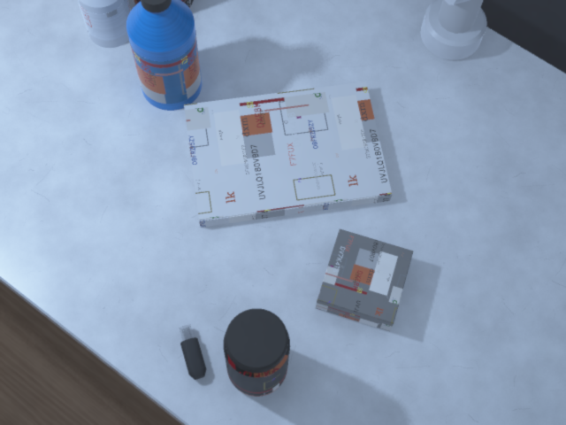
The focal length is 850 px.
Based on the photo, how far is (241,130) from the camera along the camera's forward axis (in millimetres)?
929

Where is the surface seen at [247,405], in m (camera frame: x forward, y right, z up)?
(0.828, -0.035, -0.188)

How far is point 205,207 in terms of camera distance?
89.2 centimetres

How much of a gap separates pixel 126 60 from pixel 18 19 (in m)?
0.142

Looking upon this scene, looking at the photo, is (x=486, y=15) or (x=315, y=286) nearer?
(x=315, y=286)

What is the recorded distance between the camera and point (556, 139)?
953mm

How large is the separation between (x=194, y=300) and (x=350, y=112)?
272mm

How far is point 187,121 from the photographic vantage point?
93.2 cm

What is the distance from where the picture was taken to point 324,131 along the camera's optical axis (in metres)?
0.931

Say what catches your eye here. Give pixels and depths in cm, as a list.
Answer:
- book [285, 154]: 91.9 cm
- jar [256, 351]: 73.5 cm

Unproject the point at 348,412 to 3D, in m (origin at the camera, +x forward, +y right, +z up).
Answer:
(0.828, 0.064, -0.195)

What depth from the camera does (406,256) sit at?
0.862 metres

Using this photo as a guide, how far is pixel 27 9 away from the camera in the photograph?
3.302 feet

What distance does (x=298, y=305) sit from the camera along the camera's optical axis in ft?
2.853

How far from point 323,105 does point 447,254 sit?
21.4cm

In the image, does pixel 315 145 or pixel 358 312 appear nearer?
pixel 358 312

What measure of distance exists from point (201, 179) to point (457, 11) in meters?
0.336
